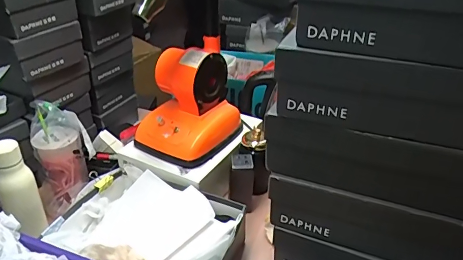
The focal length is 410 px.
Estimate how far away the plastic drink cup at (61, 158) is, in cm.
87.1
